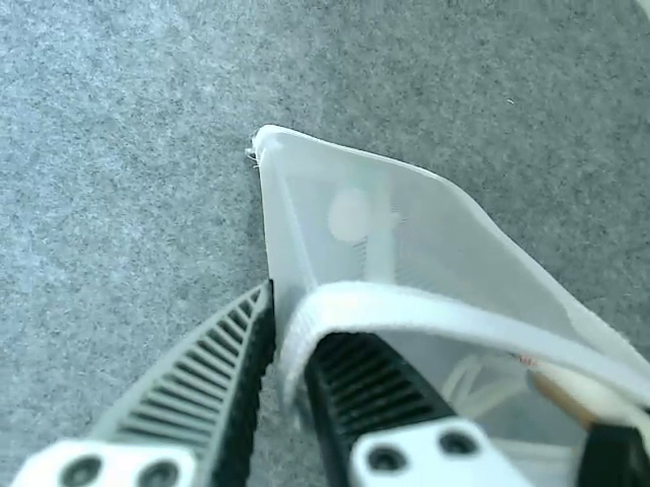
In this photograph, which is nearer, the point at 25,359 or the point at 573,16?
the point at 25,359

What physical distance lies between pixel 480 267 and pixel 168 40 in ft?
0.731

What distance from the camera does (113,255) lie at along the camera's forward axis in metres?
0.246

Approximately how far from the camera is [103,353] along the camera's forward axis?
0.784 feet

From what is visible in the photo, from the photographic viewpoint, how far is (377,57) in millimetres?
284

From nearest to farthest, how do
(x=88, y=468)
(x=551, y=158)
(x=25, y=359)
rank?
(x=88, y=468) < (x=25, y=359) < (x=551, y=158)

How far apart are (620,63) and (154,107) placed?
300mm

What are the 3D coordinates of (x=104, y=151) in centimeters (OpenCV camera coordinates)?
(-12.1, -5.2, 25.2)

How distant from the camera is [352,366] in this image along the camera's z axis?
3.80 inches

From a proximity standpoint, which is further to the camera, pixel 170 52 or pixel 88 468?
pixel 170 52

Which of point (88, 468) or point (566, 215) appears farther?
point (566, 215)

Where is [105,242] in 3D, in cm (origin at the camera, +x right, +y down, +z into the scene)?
(-11.7, -0.2, 24.6)

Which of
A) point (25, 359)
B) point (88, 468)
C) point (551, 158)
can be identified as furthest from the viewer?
point (551, 158)

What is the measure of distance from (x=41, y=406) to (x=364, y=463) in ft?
0.734

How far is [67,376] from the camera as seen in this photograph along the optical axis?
0.235m

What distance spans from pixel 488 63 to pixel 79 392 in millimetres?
305

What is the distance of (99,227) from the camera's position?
247 mm

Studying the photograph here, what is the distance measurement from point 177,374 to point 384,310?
1.92 inches

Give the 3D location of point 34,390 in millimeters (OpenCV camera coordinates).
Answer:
(-147, 72, 232)

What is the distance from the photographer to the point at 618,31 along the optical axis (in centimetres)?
30.9

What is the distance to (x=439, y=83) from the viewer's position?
0.288 meters

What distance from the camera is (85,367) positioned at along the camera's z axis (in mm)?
237
